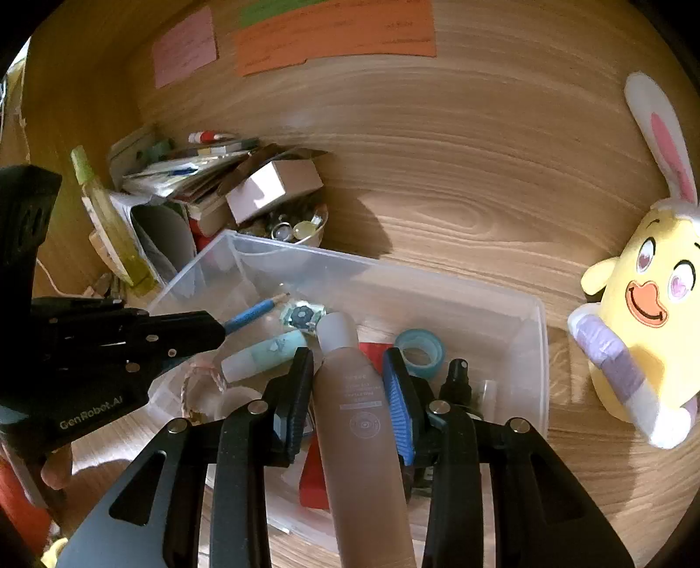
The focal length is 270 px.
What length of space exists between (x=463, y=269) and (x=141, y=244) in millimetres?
333

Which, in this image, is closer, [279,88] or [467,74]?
[467,74]

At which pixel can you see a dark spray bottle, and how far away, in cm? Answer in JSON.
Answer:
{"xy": [457, 385], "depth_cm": 15.6}

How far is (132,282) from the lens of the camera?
0.277 m

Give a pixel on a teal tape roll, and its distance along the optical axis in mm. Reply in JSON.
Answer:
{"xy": [420, 350], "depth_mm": 191}

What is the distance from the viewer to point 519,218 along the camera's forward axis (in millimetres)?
209

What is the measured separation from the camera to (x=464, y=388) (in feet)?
0.505

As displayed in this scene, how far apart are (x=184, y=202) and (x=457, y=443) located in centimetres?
28.8

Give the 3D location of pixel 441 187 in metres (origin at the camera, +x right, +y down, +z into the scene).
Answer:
(0.090, -0.096, 0.228)

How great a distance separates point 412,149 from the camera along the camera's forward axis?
0.705 ft

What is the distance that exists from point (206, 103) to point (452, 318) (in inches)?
14.60

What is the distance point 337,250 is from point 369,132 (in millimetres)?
152

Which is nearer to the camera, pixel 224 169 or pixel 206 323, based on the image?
pixel 206 323

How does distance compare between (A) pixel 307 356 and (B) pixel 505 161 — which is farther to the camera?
(B) pixel 505 161

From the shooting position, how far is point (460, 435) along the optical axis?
0.064 meters

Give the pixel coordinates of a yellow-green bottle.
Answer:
(105, 218)

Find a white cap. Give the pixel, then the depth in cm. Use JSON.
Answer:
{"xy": [337, 332], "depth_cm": 12.9}

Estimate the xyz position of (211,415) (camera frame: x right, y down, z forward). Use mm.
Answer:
(-104, 98, 178)

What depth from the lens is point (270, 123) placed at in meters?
0.249

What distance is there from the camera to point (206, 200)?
23.4 centimetres

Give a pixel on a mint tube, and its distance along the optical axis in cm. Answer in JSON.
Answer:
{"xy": [263, 354], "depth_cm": 20.0}

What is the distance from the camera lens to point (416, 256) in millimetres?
292
